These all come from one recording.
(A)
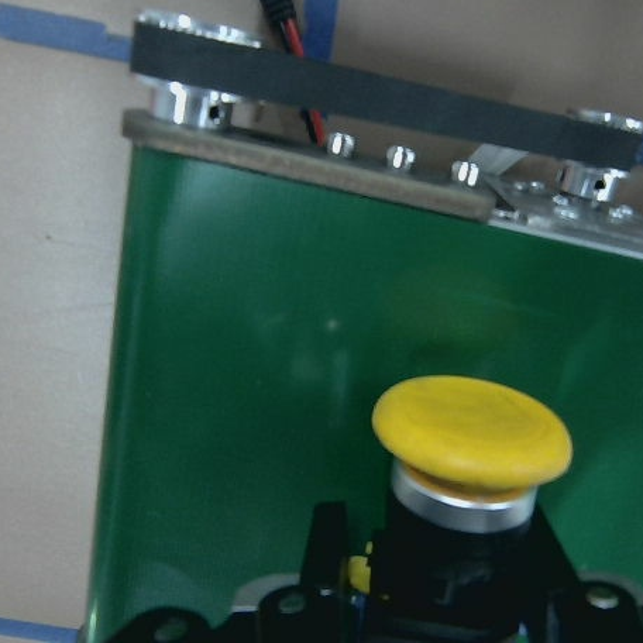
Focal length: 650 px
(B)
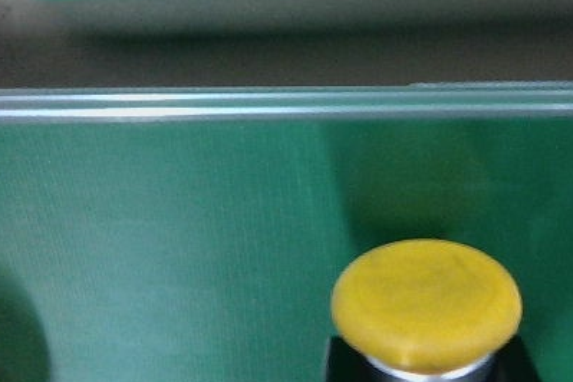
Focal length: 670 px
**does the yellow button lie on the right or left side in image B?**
Right

